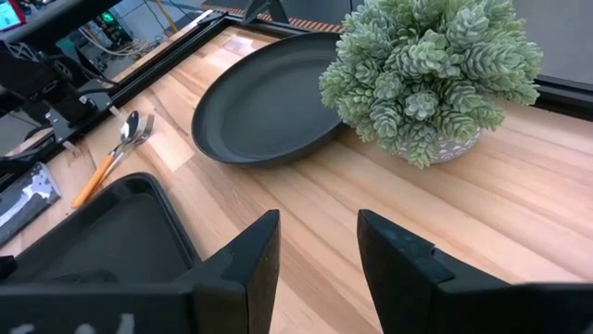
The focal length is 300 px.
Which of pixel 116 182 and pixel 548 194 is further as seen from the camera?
pixel 116 182

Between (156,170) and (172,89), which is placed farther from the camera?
(172,89)

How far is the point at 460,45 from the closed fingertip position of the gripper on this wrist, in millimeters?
153

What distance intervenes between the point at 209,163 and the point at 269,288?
0.33 m

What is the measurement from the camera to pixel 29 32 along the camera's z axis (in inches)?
31.37

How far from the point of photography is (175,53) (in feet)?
2.10

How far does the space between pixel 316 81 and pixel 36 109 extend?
531 millimetres

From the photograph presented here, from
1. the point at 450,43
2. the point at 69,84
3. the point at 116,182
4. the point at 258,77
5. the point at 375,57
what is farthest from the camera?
the point at 69,84

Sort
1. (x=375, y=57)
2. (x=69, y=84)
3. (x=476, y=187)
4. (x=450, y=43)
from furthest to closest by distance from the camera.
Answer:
(x=69, y=84) → (x=476, y=187) → (x=375, y=57) → (x=450, y=43)

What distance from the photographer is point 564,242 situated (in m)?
0.20

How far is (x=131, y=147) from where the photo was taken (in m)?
0.49

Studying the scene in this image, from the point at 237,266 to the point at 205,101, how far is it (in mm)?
403

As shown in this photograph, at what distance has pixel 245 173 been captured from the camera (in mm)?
359

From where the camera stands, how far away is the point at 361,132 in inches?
9.54

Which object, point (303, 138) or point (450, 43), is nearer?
point (450, 43)

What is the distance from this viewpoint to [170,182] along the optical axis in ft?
1.31

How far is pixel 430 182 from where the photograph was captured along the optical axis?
0.27 meters

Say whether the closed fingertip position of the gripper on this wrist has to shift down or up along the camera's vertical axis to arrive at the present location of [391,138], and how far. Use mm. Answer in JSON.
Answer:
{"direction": "up", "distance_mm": 41}

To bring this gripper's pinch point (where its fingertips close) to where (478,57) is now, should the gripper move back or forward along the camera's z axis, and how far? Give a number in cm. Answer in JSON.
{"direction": "forward", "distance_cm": 7.3}

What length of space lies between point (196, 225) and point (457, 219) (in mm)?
258

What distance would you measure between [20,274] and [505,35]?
563 mm

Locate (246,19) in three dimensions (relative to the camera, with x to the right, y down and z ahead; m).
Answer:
(-0.096, -0.293, 0.588)

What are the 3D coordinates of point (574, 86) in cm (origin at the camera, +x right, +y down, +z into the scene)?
(24.6, -7.3, 26.2)

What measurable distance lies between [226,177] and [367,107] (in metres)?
0.21

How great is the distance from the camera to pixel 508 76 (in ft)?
0.61

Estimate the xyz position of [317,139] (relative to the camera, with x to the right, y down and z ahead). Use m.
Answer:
(0.023, -0.030, 0.305)

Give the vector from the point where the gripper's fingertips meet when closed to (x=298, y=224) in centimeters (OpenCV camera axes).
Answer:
(-0.7, 3.4, 17.9)
